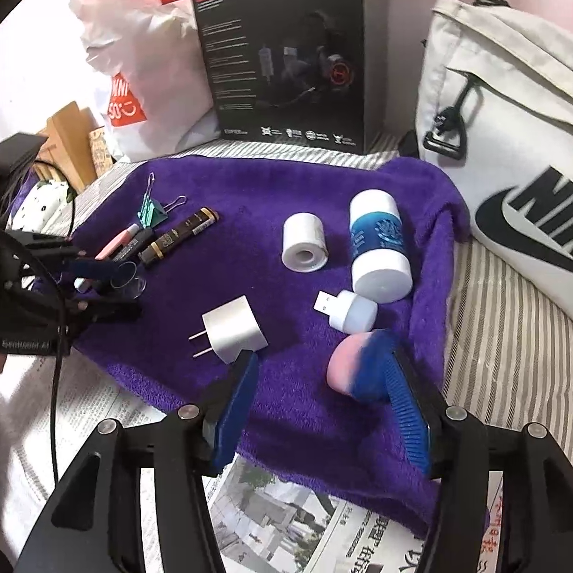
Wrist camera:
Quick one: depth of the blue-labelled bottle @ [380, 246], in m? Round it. 0.16 meters
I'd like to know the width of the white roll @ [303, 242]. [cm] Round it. 3 centimeters
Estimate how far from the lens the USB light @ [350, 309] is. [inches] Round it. 6 inches
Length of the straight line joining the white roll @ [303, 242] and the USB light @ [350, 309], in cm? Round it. 5 centimeters
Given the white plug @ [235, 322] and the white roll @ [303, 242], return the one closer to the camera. the white plug
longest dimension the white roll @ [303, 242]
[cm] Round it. 4 centimeters
